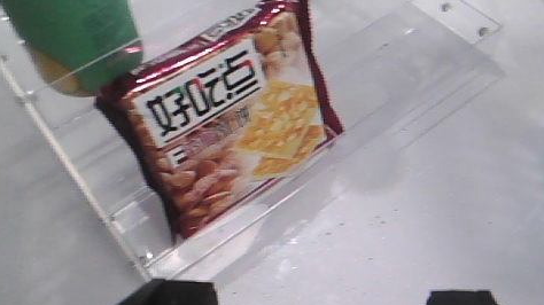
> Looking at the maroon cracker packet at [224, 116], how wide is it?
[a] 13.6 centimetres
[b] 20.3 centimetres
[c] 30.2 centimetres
[a]
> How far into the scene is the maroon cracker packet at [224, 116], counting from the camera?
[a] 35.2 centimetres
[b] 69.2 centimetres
[a]
